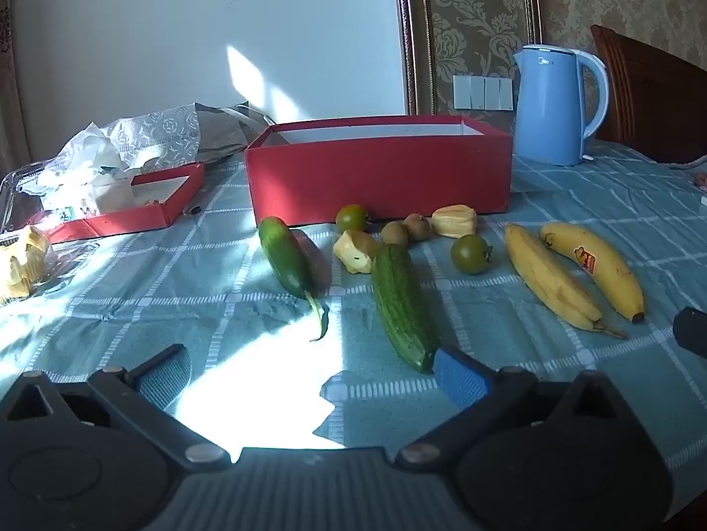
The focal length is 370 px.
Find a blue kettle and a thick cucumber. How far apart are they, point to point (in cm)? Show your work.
Blue kettle: at (551, 129), depth ≈ 55.9 cm
Thick cucumber: at (408, 324), depth ≈ 22.6 cm
Difference across the image ≈ 48.1 cm
Depth difference = 55.9 − 22.6 = 33.3 cm
Total distance = √(difference across the image² + depth difference²) = √(48.1² + 33.3²) = 58.5 cm
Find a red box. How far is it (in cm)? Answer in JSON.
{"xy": [398, 165], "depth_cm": 38.3}
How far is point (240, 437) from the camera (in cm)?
19.1
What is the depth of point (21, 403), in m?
0.07
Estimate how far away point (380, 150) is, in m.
0.38
